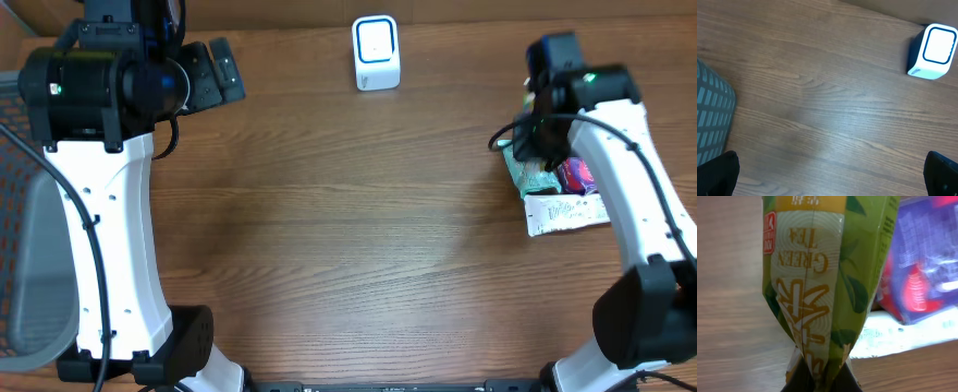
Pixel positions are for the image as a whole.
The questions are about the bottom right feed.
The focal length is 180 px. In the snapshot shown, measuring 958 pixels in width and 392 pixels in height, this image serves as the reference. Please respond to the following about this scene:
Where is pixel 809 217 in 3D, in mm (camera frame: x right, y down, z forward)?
(-6, -25, 60)

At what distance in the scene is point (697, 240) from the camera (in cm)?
20.6

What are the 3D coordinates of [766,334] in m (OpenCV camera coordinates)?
(-0.082, 0.054, 0.243)

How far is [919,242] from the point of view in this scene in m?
0.19

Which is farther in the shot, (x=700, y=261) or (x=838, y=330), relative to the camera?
(x=700, y=261)

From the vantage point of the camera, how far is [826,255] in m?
0.06

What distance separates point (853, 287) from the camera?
0.216 ft

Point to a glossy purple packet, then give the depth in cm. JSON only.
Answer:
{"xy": [937, 255], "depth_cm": 19.7}

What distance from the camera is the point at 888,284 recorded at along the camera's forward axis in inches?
7.75

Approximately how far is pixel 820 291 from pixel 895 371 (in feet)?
0.92

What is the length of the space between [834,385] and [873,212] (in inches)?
2.45

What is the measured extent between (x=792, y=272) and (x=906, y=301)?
169 mm

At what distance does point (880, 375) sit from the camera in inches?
11.28

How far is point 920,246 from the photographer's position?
193mm

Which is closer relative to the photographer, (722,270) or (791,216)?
(791,216)

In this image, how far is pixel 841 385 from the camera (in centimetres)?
6.1

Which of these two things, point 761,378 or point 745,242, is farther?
point 761,378
